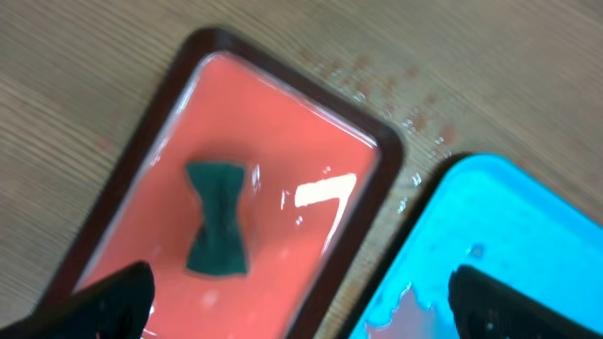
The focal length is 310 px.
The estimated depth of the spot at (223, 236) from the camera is 0.231 m.
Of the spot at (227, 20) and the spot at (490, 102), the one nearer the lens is the spot at (227, 20).
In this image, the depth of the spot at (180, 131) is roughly 0.249 m.
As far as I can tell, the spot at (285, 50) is 0.268 m from the camera.
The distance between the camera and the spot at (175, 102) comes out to 0.244 m.
